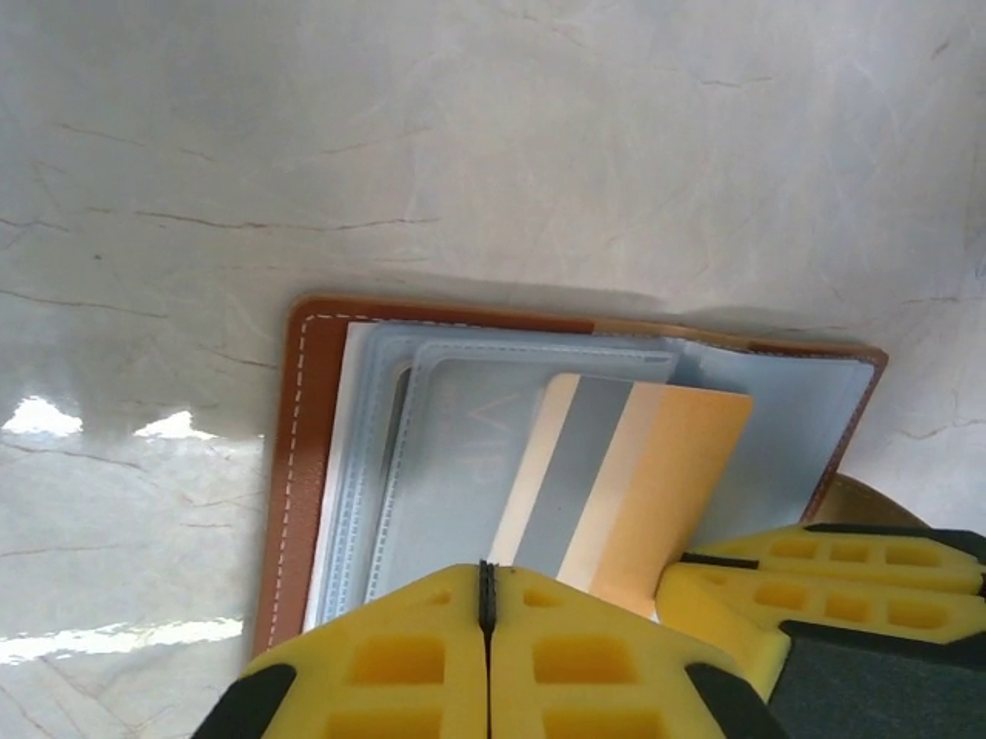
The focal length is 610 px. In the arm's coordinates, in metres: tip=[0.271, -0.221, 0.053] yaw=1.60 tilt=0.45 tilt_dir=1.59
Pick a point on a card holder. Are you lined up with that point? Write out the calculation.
Card holder: at (285, 493)
Spot straight below the gripper: (415, 484)
Gap right in the image ≈ -0.024 m
Gap up in the image ≈ 0.004 m
Image right, in the arm's axes = (cos(yaw), sin(yaw)) = (cos(1.60), sin(1.60)) = (-0.029, 1.000)
Image up, in the arm's axes = (-sin(yaw), cos(yaw)) = (-1.000, -0.029)
Move = gap right × image right + gap up × image up = -0.024 × (-0.029, 1.000) + 0.004 × (-1.000, -0.029) = (-0.003, -0.024) m
Goal = tip + move = (0.271, -0.221) + (-0.003, -0.024) = (0.268, -0.245) m
Length of the move = √((-0.003)² + (-0.024)²) = 0.024 m
Lined up (within 0.02 m)? 0.024 ≥ 0.02, so no
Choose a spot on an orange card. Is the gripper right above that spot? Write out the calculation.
Orange card: at (663, 479)
Spot straight below the gripper: (415, 484)
Gap right in the image ≈ 0.055 m
Gap up in the image ≈ -0.011 m
Image right, in the arm's axes = (cos(yaw), sin(yaw)) = (cos(1.60), sin(1.60)) = (-0.029, 1.000)
Image up, in the arm's axes = (-sin(yaw), cos(yaw)) = (-1.000, -0.029)
Move = gap right × image right + gap up × image up = 0.055 × (-0.029, 1.000) + (-0.011) × (-1.000, -0.029) = (0.009, 0.055) m
Goal = tip + move = (0.271, -0.221) + (0.009, 0.055) = (0.280, -0.166) m
Length of the move = √(0.009² + 0.055²) = 0.056 m
Lined up (within 0.02 m)? 0.056 ≥ 0.02, so no
